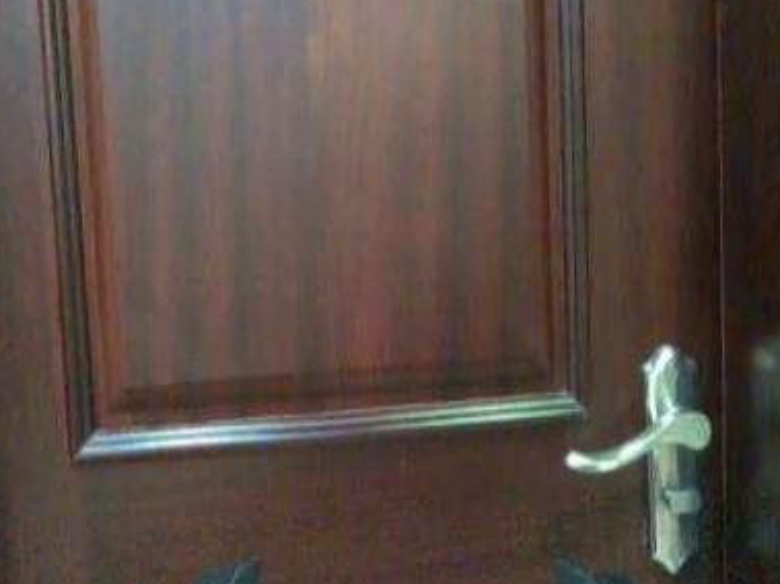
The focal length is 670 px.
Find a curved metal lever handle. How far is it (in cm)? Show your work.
Location: (684, 428)
Opposite edges: (567, 459), (711, 424)
Size in pixels = √((711 - 567)² + (459 - 424)²) = 148 px
Physical size ≈ 11.5 cm
Depth = focal length · physical size / size in pixels = 670 · 11.5 / 148 = 52.1 cm
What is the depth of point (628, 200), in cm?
56.1
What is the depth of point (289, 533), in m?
0.572
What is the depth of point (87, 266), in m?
0.560
